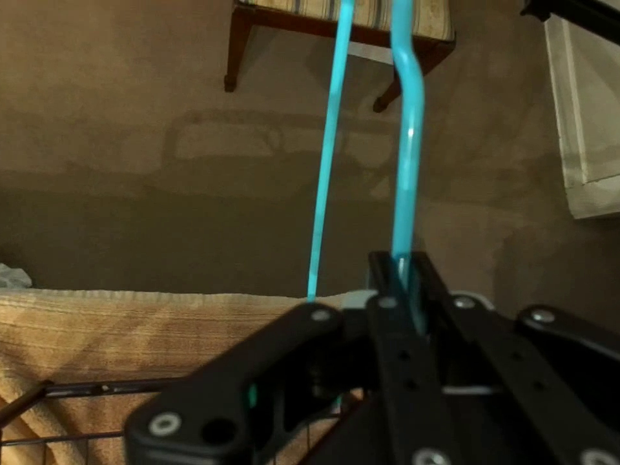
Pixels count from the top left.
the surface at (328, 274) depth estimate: 1.39 metres
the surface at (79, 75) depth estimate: 1.28 metres
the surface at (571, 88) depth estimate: 1.63 metres
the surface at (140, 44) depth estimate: 1.32 metres
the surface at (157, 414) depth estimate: 0.09 metres
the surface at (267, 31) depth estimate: 1.42 metres
